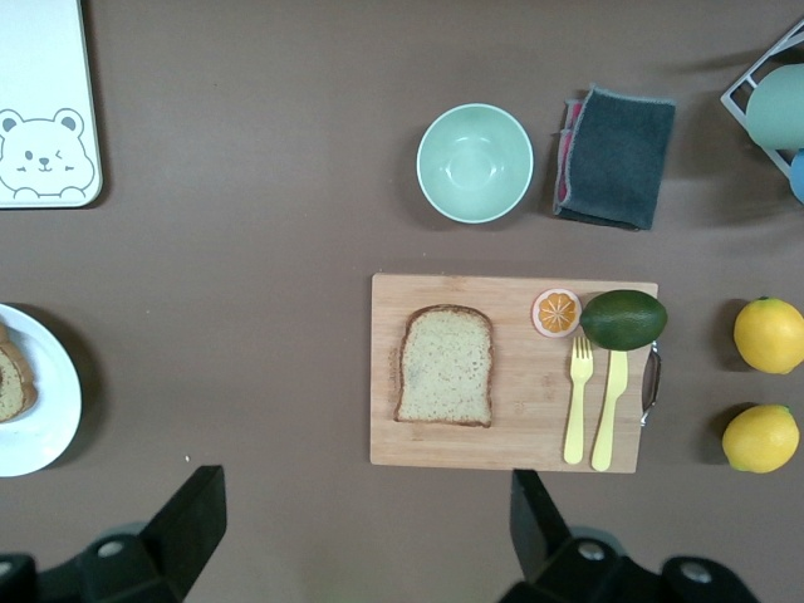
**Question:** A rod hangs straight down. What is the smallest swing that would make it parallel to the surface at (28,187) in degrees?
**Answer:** 87 deg

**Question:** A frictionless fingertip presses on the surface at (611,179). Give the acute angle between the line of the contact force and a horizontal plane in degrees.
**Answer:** 77 deg

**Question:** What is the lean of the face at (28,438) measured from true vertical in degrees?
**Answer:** 78 deg

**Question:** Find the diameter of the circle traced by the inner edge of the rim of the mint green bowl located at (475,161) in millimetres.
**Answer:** 108 mm

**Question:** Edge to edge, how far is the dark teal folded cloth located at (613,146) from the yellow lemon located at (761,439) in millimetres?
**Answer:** 241 mm

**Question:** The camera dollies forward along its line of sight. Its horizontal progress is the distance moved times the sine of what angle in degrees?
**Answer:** 10 deg

